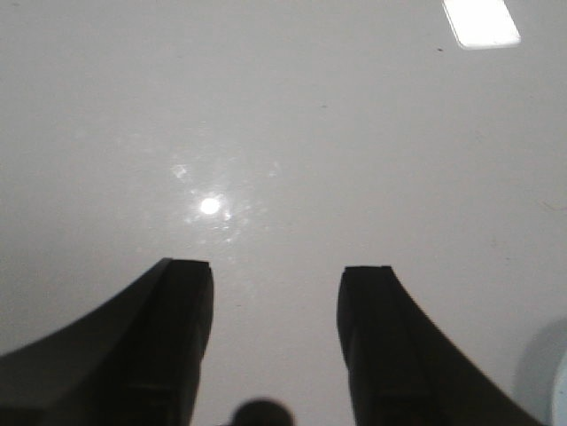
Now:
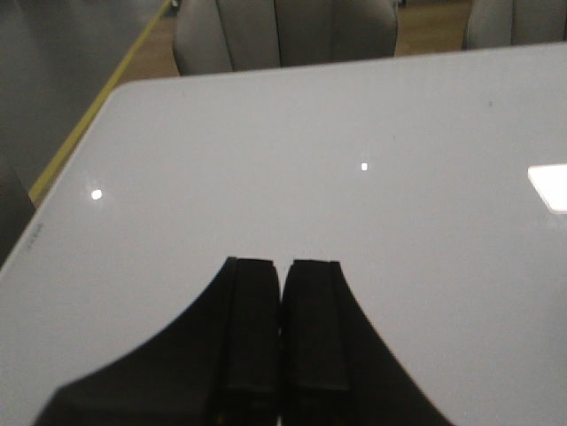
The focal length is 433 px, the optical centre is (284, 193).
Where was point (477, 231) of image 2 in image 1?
[421, 269]
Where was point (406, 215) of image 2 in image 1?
[341, 243]
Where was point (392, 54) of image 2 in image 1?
out of view
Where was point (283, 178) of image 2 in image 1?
[187, 176]
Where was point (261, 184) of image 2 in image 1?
[157, 185]
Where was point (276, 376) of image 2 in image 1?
on the gripper
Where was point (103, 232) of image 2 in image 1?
out of view
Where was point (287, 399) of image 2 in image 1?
on the gripper
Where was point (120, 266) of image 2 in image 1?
out of view
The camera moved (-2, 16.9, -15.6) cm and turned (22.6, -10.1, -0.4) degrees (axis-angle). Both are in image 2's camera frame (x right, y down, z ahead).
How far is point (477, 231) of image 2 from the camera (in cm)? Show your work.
In image 1: (421, 269)
Lens distortion: small
Corrected for the turn = (421, 269) rotated by (-22.6, 10.1, 0.4) degrees = (545, 488)
Parallax in y = 488 - 231 = 257 px
Pixels from centre = 488 - 193 = 295 px
Depth = (focal length * move down - pixels from centre * move ahead) / parallax = (433 * 16.9 - 295 * (-15.6)) / 257 = (7317.7 - (-4602)) / 257 = 11919.7 / 257 = 46.4 cm
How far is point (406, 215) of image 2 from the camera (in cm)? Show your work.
In image 1: (341, 243)
Lens distortion: small
Corrected for the turn = (341, 243) rotated by (-22.6, 10.1, 0.4) degrees = (435, 443)
Parallax in y = 443 - 215 = 228 px
Pixels from centre = 443 - 193 = 250 px
Depth = (focal length * move down - pixels from centre * move ahead) / parallax = (433 * 16.9 - 250 * (-15.6)) / 228 = (7317.7 - (-3900)) / 228 = 11217.7 / 228 = 49.2 cm
